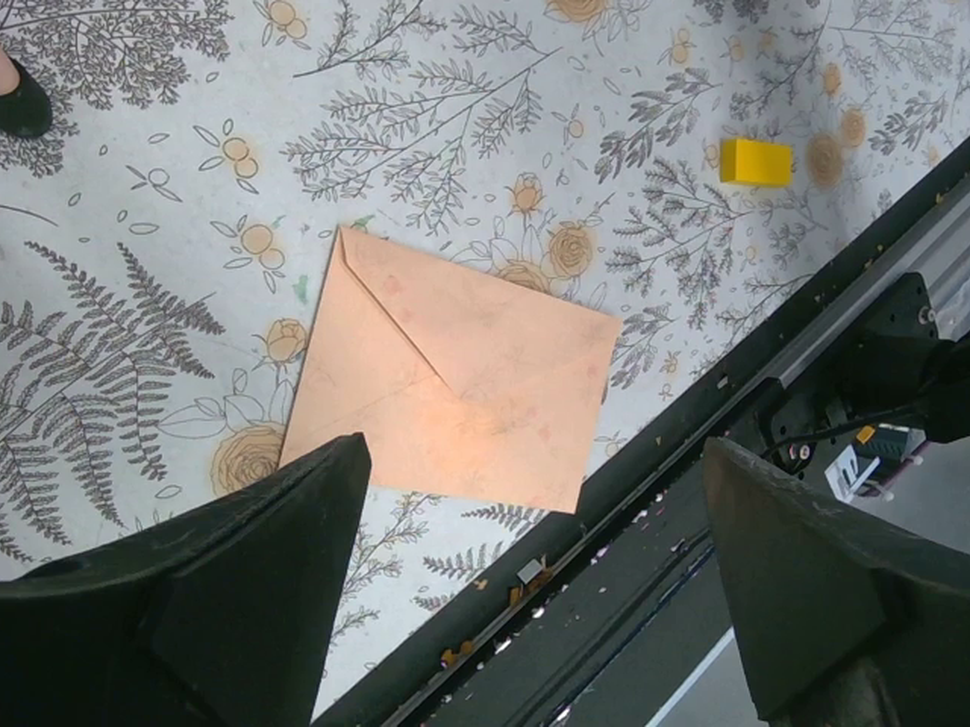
* **the envelope sideways correction:** 4 cm left
* **the yellow block at pixel (x=754, y=159) ahead of fingertips along the gripper's pointing direction:** 27 cm
* **the envelope distance along gripper axis:** 13 cm
